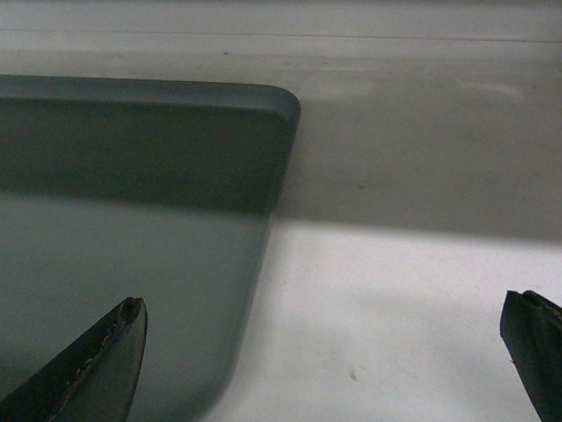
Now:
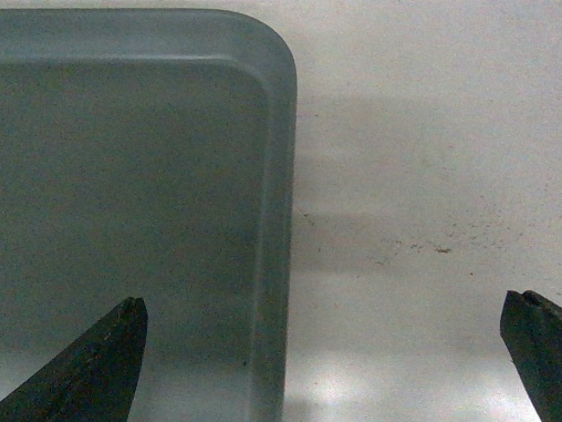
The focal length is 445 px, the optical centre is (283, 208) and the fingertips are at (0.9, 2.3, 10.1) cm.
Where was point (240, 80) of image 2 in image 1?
[277, 116]
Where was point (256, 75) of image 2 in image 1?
[282, 115]
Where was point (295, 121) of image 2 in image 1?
[296, 133]
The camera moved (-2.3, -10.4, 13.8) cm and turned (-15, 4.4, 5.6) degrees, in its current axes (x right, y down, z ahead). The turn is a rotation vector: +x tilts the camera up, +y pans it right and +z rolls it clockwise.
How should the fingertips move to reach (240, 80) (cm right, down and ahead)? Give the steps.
Match in image 1: (277, 116)
Lens distortion: small
With the camera's turn undone = (277, 116) rotated by (15, -4.4, -5.6) degrees = (224, -13)
Disparity in y = -13 - 80 = -93 px
Pixels from centre = -13 - 208 = -221 px
Depth = (focal length · move down - pixels from centre · move ahead) / disparity = (445 · (-10.4) - (-221) · 13.8) / (-93) = (-4628 - (-3049.8)) / (-93) = -1578.2 / (-93) = 17.0 cm
Right of the camera = (x - centre x) · depth / focal length = (240 - 283) · 17.0 / 445 = -1.6 cm
Down from the camera = (y - centre y) · depth / focal length = (80 - 208) · 17.0 / 445 = -4.9 cm
From the fingertips = (right, down, depth) - fingertips = (-1.6, -4.9, 17.0) - (0.9, 2.3, 10.1) = (-2.5, -7.2, 6.9) cm
Between the fingers? no
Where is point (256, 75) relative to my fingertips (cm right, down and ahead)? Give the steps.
Match in image 1: (282, 115)
Lens distortion: small
With the camera's turn undone = (282, 115) rotated by (15, -4.4, -5.6) degrees = (230, -15)
Disparity in y = -15 - 75 = -90 px
Pixels from centre = -15 - 208 = -223 px
Depth = (focal length · move down - pixels from centre · move ahead) / disparity = (445 · (-10.4) - (-223) · 13.8) / (-90) = (-4628 - (-3077.4)) / (-90) = -1550.6 / (-90) = 17.2 cm
Right of the camera = (x - centre x) · depth / focal length = (256 - 283) · 17.2 / 445 = -1.0 cm
Down from the camera = (y - centre y) · depth / focal length = (75 - 208) · 17.2 / 445 = -5.1 cm
From the fingertips = (right, down, depth) - fingertips = (-1.0, -5.1, 17.2) - (0.9, 2.3, 10.1) = (-1.9, -7.4, 7.1) cm
Between the fingers? no
